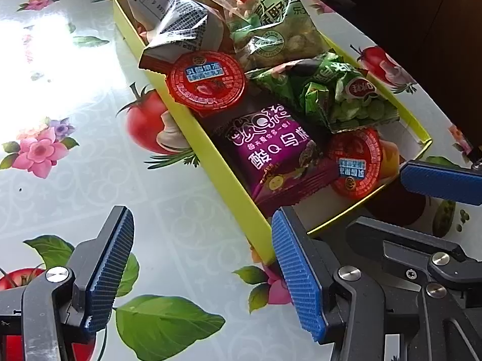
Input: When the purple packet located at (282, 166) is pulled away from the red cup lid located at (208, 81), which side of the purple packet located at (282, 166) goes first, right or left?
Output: Right.
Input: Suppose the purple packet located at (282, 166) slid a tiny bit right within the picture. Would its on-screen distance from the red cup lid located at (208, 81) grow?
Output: Yes.
